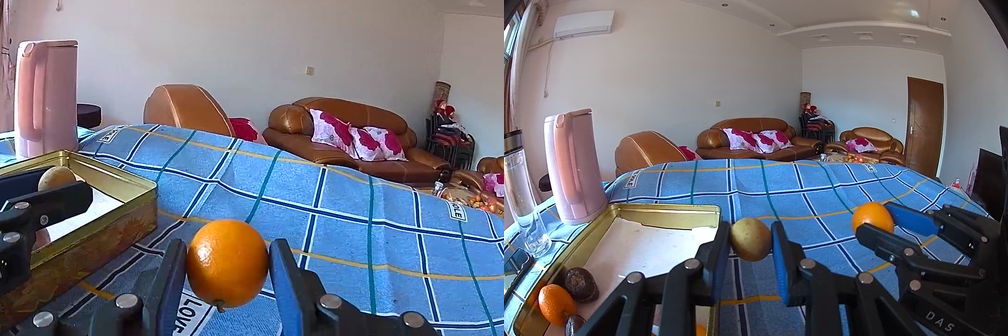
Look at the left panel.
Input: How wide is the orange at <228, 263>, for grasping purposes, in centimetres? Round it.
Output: 4 centimetres.
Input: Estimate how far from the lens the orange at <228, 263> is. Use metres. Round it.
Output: 0.11 metres.
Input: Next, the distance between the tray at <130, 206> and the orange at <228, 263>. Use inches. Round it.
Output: 7 inches.
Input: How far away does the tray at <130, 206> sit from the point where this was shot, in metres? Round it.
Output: 0.26 metres.
